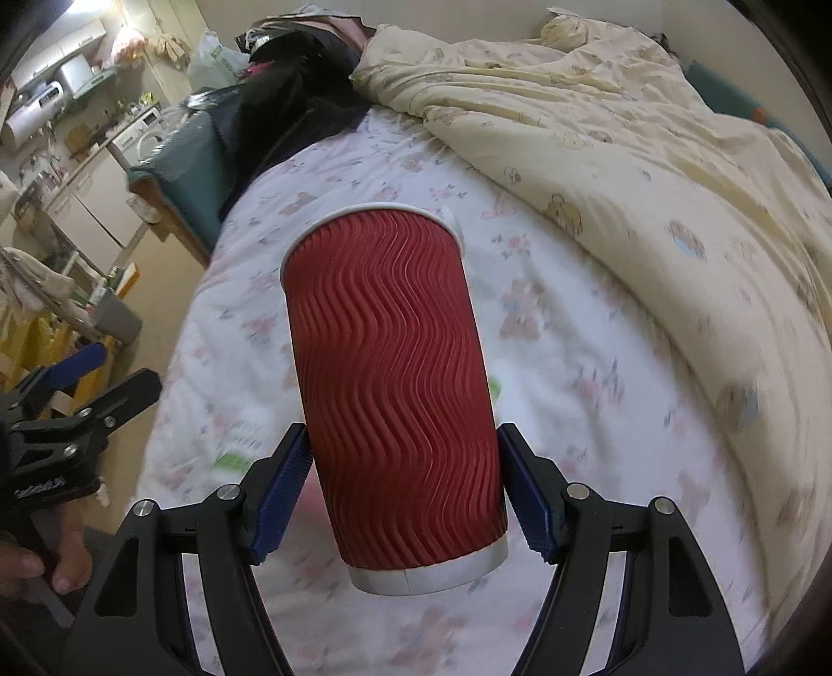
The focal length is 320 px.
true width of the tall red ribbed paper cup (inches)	2.5
